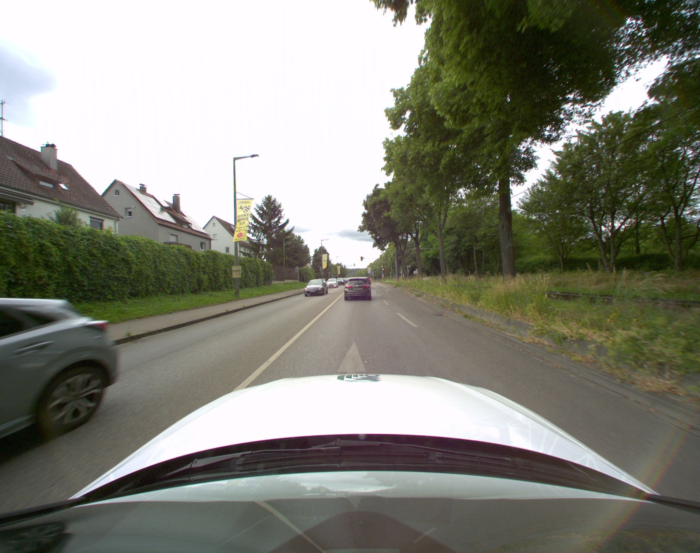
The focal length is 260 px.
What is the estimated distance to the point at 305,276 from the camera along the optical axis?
51.2 metres

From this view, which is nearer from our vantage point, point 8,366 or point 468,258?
point 8,366

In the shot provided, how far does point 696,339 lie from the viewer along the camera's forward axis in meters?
3.80

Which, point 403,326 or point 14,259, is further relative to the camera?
point 14,259

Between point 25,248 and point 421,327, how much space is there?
13297mm

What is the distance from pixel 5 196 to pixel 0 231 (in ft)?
46.6

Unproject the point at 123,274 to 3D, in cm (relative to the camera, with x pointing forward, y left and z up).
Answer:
(1224, 1083, 2)

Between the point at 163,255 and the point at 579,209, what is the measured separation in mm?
30978

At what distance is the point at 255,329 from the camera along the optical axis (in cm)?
818

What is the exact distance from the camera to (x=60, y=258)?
9.80 meters

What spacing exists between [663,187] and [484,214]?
22602 millimetres

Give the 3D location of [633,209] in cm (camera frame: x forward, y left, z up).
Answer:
(2007, -2132, 499)

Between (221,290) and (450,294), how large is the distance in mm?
16997

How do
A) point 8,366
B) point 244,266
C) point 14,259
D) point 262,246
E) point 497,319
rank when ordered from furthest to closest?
1. point 262,246
2. point 244,266
3. point 14,259
4. point 497,319
5. point 8,366

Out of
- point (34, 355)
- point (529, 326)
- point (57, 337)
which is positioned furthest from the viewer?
point (529, 326)

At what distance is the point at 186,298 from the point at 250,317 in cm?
718

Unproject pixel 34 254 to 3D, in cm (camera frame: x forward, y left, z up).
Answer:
(903, 1106, 70)

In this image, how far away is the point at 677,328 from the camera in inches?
162

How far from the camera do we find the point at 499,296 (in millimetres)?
7728

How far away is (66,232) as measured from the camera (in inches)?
402

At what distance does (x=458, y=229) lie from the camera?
4098 centimetres

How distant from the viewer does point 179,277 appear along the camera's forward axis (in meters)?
16.3

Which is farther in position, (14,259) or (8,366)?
(14,259)
